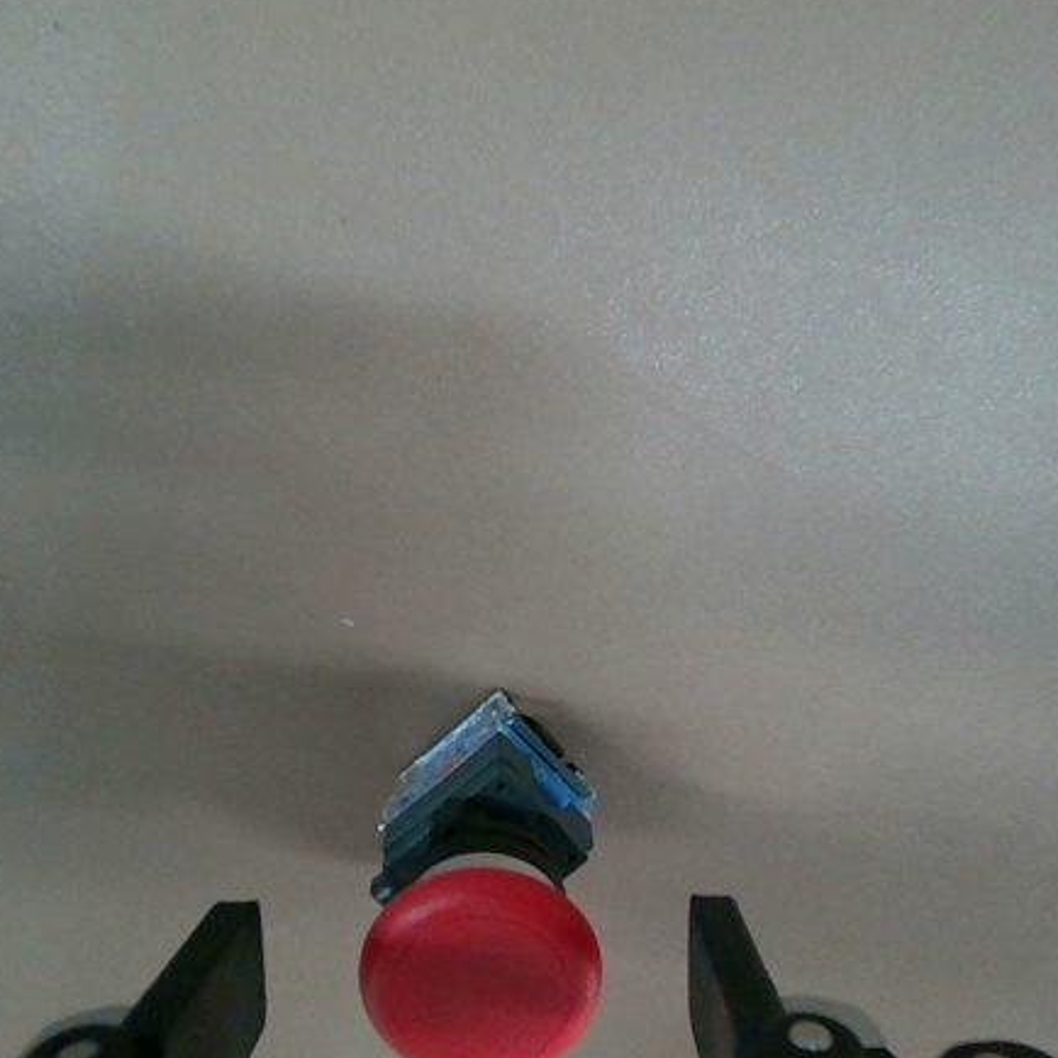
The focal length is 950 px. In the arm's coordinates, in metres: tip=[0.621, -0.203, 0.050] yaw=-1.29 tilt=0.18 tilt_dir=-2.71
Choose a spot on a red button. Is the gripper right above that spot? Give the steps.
Red button: pixel (483, 976)
Going straight down, the gripper lands at: (477, 938)
Error right in the picture ≈ 0.002 m
Error up in the picture ≈ 0.006 m, ignoring height (the point only appears below the landing spot because of the viewpoint)
Picture right, in the arm's axes = (cos(yaw), sin(yaw)) = (cos(-1.29), sin(-1.29)) = (0.277, -0.961)
Picture up, in the arm's axes = (-sin(yaw), cos(yaw)) = (0.961, 0.277)
Move = error right × picture right + error up × picture up = 0.002 × (0.277, -0.961) + 0.006 × (0.961, 0.277) = (0.006, 0.000) m
Goal = tip + move = (0.621, -0.203) + (0.006, 0.000) = (0.627, -0.203) m
Distance to move = √(0.006² + 0.000²) = 0.006 m
Lined up (within 0.02 m)? 0.006 < 0.02, so yes
